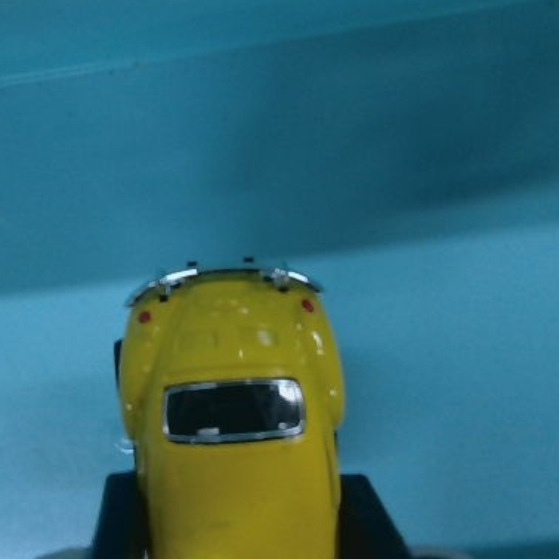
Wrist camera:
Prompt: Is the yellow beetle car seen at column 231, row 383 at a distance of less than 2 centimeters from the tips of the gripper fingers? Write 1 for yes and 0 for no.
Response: 0

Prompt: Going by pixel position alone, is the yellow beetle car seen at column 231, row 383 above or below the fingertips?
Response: above

